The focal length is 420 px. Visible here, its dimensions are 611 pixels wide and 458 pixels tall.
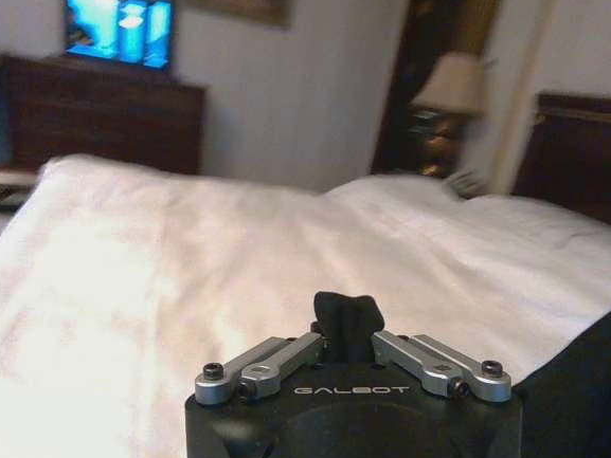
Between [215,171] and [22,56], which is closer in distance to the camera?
[22,56]

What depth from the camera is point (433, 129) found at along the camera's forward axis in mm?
2532

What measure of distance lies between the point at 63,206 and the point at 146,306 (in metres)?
0.53

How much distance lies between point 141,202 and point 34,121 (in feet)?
6.39

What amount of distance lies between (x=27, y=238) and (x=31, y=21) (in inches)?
104.14

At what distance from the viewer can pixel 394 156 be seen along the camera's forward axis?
3.58 meters

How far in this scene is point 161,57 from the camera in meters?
3.03

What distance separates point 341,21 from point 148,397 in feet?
11.30

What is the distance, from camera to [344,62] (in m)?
3.46

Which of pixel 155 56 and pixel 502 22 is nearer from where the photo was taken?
pixel 502 22

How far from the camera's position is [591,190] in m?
1.81

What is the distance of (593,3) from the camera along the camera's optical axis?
6.198 ft

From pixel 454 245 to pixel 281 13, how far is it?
273.2cm

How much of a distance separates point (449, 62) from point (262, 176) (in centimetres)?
178.7

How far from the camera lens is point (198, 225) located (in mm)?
1033

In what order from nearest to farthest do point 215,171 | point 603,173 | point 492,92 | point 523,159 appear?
point 603,173 < point 523,159 < point 492,92 < point 215,171

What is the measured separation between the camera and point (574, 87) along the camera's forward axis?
6.402ft

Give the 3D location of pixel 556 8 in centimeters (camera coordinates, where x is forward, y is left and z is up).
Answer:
(206.8, -127.0, 111.5)

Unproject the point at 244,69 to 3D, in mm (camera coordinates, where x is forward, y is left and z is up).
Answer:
(3250, 476, 1241)

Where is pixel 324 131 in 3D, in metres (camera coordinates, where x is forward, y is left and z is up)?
(3.623, -0.166, 0.845)

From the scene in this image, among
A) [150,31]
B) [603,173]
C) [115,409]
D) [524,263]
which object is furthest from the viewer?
[150,31]

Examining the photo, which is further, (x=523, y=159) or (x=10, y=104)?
(x=10, y=104)

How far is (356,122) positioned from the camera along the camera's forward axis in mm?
3680
